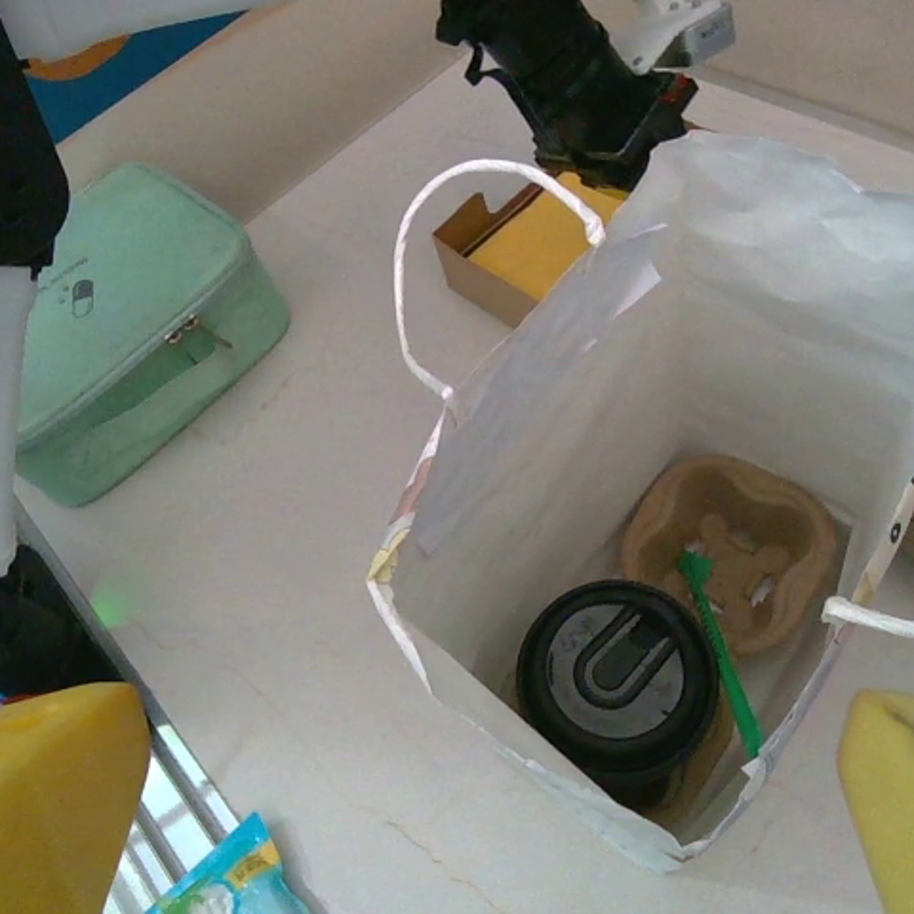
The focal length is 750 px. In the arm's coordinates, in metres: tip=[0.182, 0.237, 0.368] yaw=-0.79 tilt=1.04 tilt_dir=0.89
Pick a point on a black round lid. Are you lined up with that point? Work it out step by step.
Black round lid: at (615, 665)
Spot straight below the gripper: (613, 875)
Offset right in the picture ~ 0.013 m
Offset up in the picture ~ 0.074 m
Picture right, in the arm's axes = (cos(yaw), sin(yaw)) = (cos(-0.79), sin(-0.79)) = (0.704, -0.710)
Picture up, in the arm's axes = (-sin(yaw), cos(yaw)) = (0.710, 0.704)
Move = offset right * picture right + offset up * picture up = 0.013 * (0.704, -0.710) + 0.074 * (0.710, 0.704) = (0.062, 0.043) m
New position = tip + move = (0.182, 0.237) + (0.062, 0.043) = (0.244, 0.280) m
Distance to move = sqrt(0.062**2 + 0.043**2) = 0.075 m
Lined up (within 0.02 m)? 0.075 >= 0.02, so no
